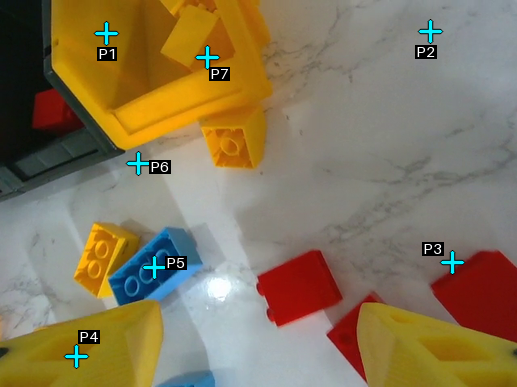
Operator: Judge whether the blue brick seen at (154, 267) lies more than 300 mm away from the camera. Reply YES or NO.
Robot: NO
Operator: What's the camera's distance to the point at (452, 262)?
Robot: 161 mm
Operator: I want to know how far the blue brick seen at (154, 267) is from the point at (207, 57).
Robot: 146 mm
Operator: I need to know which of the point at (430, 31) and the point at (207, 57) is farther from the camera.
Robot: the point at (207, 57)
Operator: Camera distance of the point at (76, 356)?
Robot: 72 mm
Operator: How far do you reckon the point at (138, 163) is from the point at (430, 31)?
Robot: 225 mm
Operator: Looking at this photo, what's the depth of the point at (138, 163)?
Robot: 262 mm
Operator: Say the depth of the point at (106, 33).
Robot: 232 mm
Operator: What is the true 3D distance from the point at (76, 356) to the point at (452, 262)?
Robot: 167 mm
